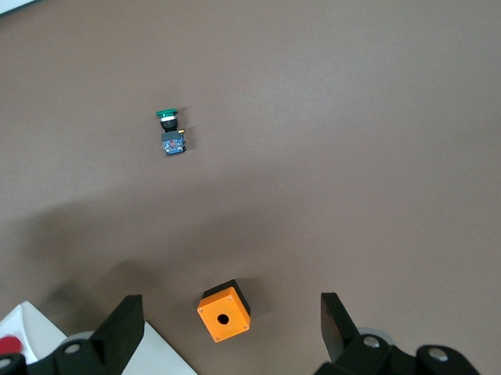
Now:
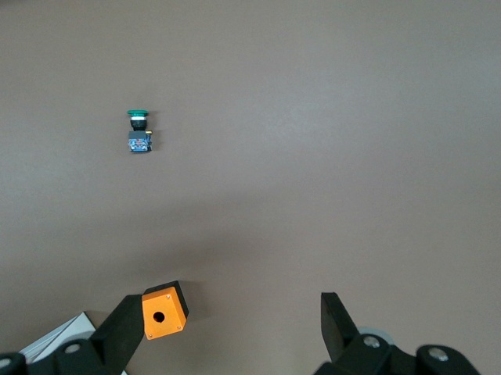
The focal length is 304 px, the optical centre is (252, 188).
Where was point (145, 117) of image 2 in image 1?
[174, 116]
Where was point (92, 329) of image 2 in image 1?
[158, 337]
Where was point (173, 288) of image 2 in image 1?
[232, 288]
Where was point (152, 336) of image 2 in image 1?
[219, 338]
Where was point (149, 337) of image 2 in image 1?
[216, 340]
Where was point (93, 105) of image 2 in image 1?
[120, 112]
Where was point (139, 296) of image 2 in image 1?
[199, 300]
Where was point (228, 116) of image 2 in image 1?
[261, 99]
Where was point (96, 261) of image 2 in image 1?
[150, 270]
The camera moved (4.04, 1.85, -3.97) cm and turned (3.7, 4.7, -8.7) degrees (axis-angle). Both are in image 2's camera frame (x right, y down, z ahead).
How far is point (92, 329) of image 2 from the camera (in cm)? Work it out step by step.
In image 1: (158, 337)
Lens distortion: small
With the camera's turn undone = (158, 337) rotated by (-3.7, -4.7, 8.7) degrees = (101, 348)
Parallax in y = 348 − 329 = 19 px
Pixels from centre = 348 − 188 = 160 px
Depth = (focal length × move down − pixels from centre × move ahead) / parallax = (304 × 1.85 − 160 × (-3.97)) / 19 = (562.4 − (-635.2)) / 19 = 1197.6 / 19 = 63.0 cm
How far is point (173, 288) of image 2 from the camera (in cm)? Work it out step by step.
In image 1: (232, 288)
Lens distortion: small
With the camera's turn undone = (232, 288) rotated by (-3.7, -4.7, 8.7) degrees = (189, 305)
Parallax in y = 305 − 288 = 17 px
Pixels from centre = 305 − 188 = 117 px
Depth = (focal length × move down − pixels from centre × move ahead) / parallax = (304 × 1.85 − 117 × (-3.97)) / 17 = (562.4 − (-464.49)) / 17 = 1026.89 / 17 = 60.4 cm
